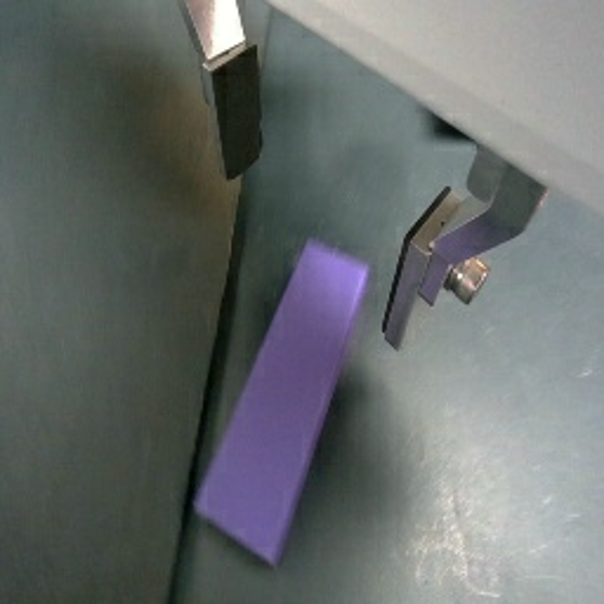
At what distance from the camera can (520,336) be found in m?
0.18

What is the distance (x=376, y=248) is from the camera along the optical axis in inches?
7.93

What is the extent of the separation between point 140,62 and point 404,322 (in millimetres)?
157

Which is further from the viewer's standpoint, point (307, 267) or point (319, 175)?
point (319, 175)

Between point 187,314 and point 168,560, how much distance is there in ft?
0.24

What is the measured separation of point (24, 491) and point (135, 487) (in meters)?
0.03

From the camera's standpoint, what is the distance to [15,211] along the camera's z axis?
0.409 ft

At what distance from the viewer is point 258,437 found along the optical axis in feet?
0.46

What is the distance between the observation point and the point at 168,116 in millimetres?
183

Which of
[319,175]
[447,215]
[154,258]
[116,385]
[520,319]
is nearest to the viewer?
[447,215]

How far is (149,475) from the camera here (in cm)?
13.4

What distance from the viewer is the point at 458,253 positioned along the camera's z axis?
0.10 meters

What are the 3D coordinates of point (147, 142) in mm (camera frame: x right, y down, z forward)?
(-69, -55, 170)

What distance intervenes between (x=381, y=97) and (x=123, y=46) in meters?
0.16

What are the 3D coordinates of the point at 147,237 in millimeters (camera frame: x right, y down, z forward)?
(-63, -21, 158)

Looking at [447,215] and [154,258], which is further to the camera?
[154,258]

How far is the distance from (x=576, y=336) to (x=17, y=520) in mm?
231

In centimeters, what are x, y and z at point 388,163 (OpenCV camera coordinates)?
(5.8, -6.4, 22.9)

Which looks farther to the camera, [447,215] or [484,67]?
[447,215]

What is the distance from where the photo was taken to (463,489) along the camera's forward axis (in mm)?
150

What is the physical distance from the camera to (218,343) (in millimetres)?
180

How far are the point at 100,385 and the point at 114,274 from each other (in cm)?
3.3

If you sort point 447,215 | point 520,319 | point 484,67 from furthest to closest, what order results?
point 520,319, point 447,215, point 484,67
